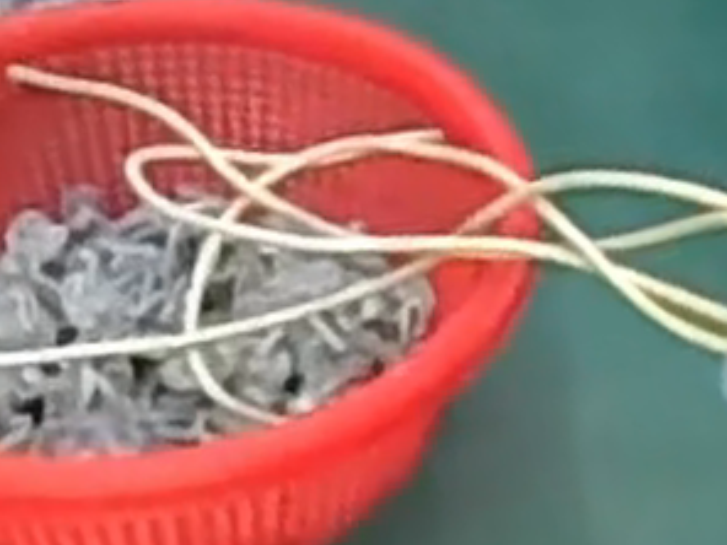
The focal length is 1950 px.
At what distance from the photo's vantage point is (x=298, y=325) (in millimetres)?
595

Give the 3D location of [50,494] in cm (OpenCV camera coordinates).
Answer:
(-7.6, 5.5, 49.5)

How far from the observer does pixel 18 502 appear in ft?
1.63

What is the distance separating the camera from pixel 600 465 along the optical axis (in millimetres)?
564

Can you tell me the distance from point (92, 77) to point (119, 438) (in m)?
0.13

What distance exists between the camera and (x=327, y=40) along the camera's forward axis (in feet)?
2.14

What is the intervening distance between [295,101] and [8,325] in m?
0.13

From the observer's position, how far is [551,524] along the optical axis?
1.837ft

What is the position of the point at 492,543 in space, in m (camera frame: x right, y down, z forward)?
(0.037, 0.078, 0.556)

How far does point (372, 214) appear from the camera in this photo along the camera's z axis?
62.7cm

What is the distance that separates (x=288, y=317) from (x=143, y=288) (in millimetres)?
57

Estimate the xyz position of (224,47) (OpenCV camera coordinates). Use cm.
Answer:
(-4.5, -7.4, 65.2)

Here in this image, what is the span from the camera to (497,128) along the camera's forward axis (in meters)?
0.62

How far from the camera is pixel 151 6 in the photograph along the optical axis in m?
0.65

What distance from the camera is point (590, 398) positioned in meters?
0.57

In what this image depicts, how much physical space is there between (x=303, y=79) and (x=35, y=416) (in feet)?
0.50
